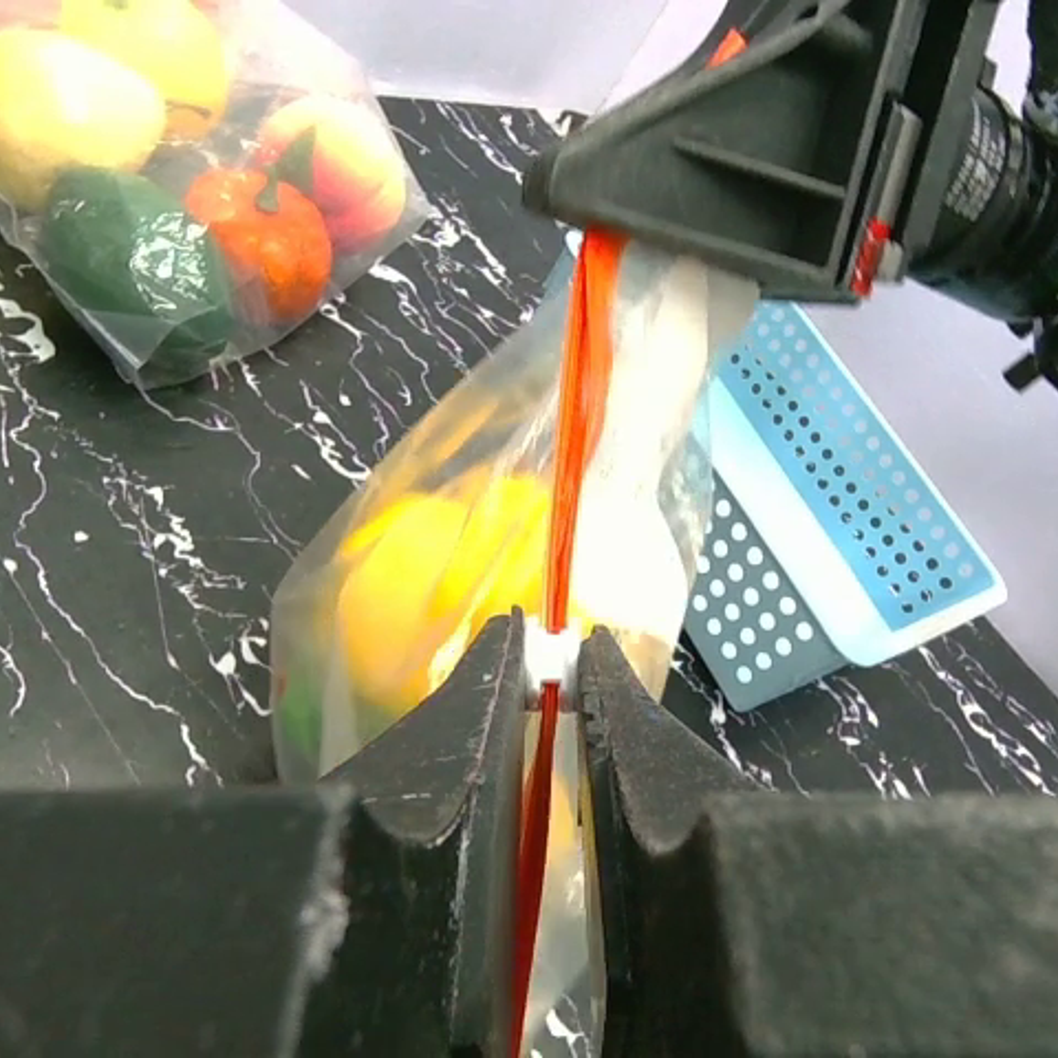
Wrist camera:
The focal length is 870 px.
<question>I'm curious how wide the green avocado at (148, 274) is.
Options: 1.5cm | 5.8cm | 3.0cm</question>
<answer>5.8cm</answer>
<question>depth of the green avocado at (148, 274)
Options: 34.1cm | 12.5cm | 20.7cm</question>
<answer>34.1cm</answer>
